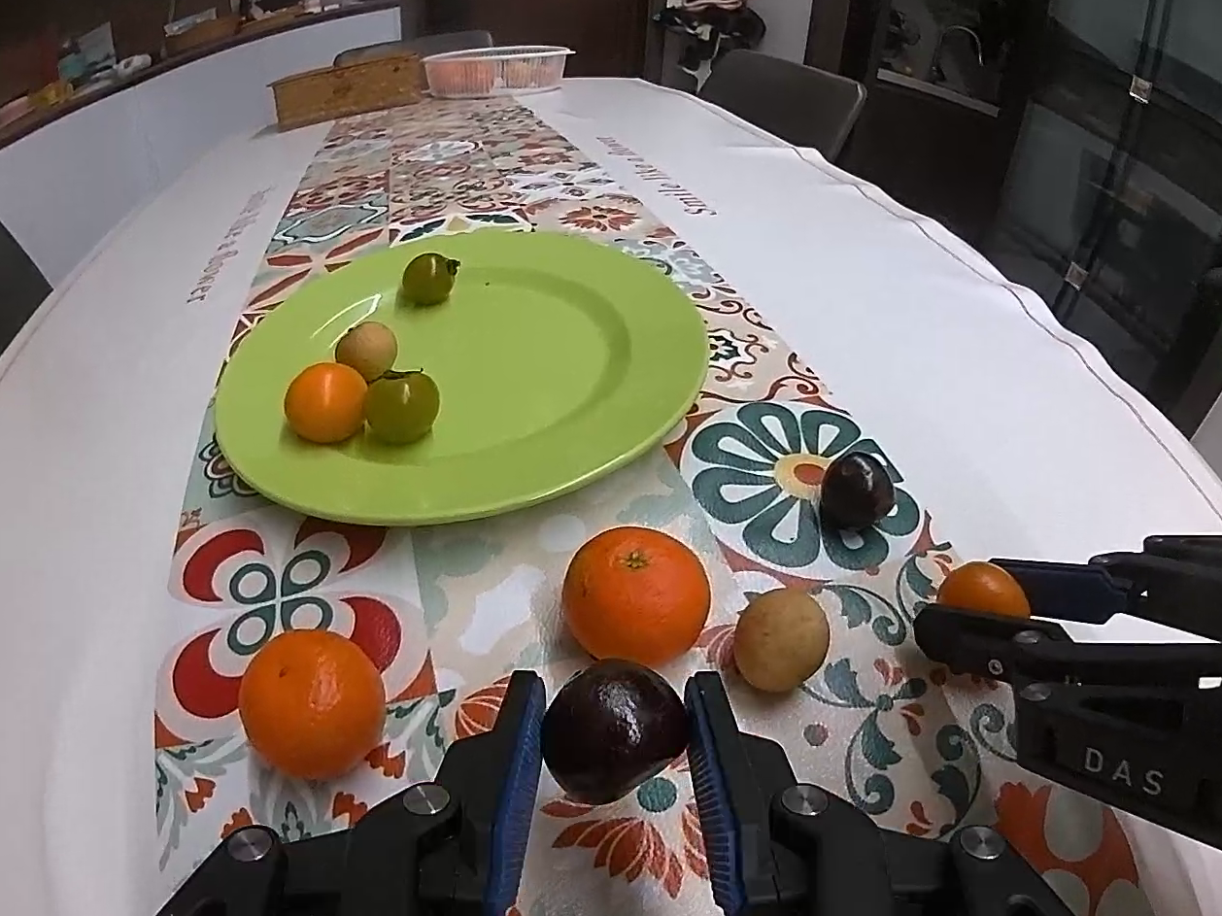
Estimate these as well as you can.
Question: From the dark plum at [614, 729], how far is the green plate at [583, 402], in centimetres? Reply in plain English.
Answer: It's about 15.8 cm.

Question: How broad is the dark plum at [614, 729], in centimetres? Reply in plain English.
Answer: 2.9 cm

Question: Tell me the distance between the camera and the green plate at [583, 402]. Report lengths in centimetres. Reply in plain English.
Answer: It's about 23.5 cm away.

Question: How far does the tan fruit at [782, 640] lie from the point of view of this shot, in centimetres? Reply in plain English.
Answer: It's about 15.3 cm away.

